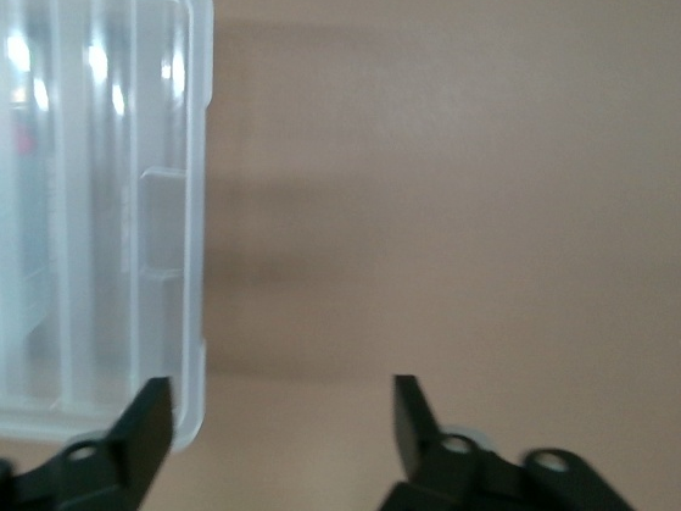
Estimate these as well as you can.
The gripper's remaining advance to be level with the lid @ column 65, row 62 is 324 millimetres.
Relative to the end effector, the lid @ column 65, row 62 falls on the left.
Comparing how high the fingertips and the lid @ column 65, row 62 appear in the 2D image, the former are lower.
